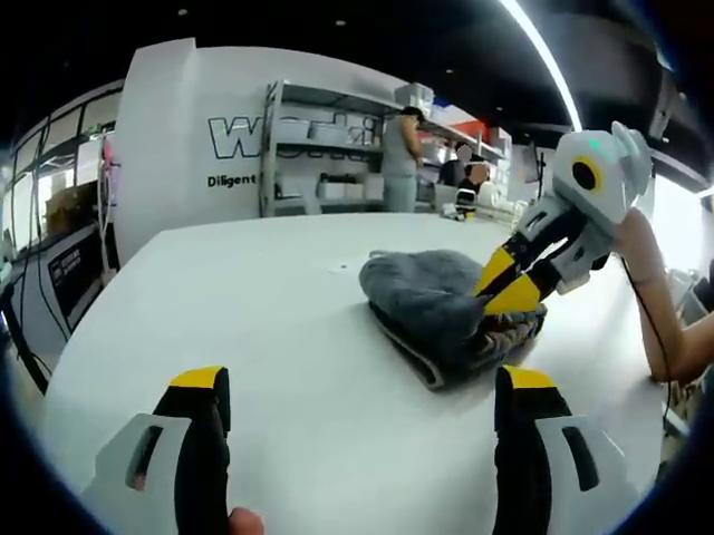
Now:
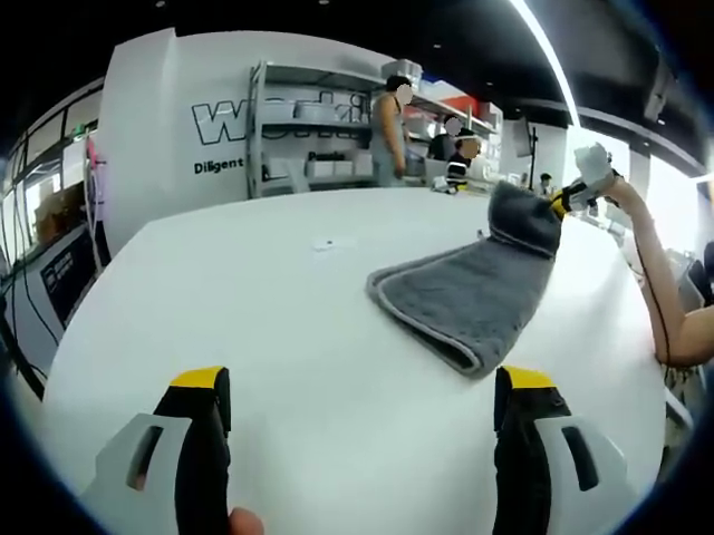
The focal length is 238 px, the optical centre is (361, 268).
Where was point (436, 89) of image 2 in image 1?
[447, 114]
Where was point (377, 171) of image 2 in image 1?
[388, 195]
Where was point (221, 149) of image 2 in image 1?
[235, 165]
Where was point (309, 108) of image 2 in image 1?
[323, 129]
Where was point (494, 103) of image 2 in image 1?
[503, 128]
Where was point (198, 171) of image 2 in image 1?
[211, 184]
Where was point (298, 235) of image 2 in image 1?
[313, 257]
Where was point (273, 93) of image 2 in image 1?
[289, 111]
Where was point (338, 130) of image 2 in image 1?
[350, 153]
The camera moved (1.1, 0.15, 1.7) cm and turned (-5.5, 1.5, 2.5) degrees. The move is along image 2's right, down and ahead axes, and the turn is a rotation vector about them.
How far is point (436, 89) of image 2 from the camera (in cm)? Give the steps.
In image 1: (447, 114)
Lens distortion: too large to triangulate
Depth by eye ≈ 315.5 cm
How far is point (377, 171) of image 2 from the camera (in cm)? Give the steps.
In image 1: (388, 195)
Lens distortion: small
With the camera's turn undone = (388, 195) rotated by (5.5, -1.5, -2.5) degrees = (379, 168)
Shift in y = 168 - 171 = -3 px, too small to triangulate
Depth by eye ≈ 194.6 cm
